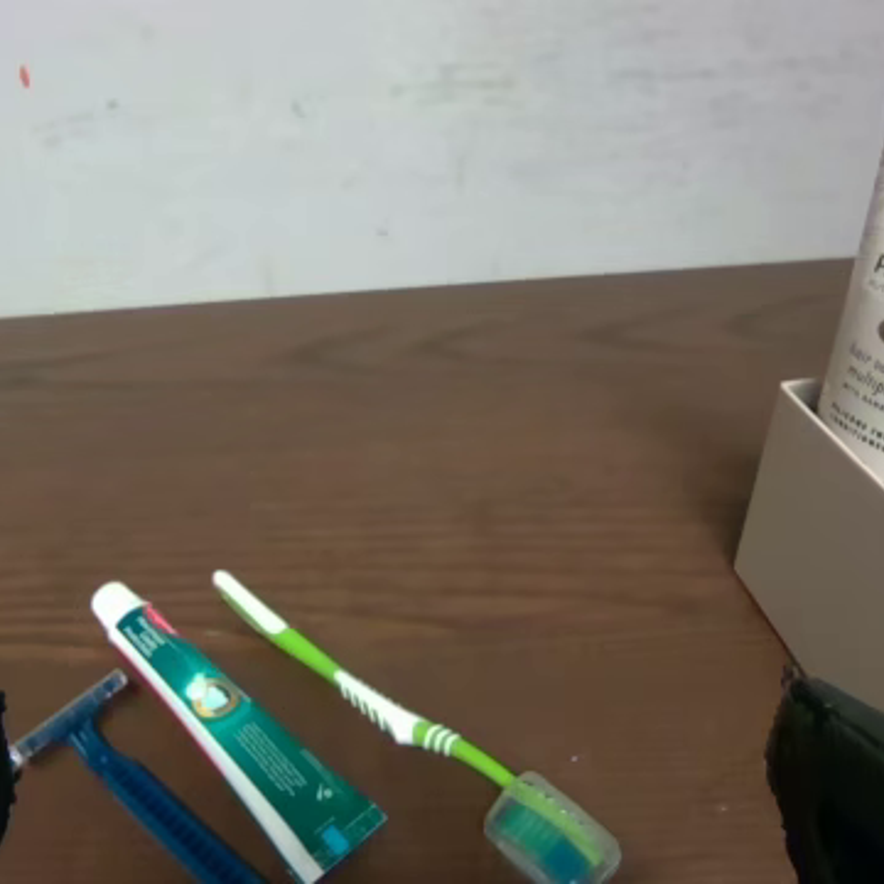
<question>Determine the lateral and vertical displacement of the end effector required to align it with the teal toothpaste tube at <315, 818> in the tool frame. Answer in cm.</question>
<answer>left: 1.7 centimetres, down: 14.3 centimetres</answer>
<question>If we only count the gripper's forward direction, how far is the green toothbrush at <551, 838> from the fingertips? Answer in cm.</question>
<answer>8.9 centimetres</answer>
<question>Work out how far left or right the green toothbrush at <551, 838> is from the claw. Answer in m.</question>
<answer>right: 0.054 metres</answer>
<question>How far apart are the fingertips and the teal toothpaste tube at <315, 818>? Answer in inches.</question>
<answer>6.9 inches</answer>
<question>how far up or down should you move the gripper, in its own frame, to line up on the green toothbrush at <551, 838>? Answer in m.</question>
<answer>down: 0.136 metres</answer>
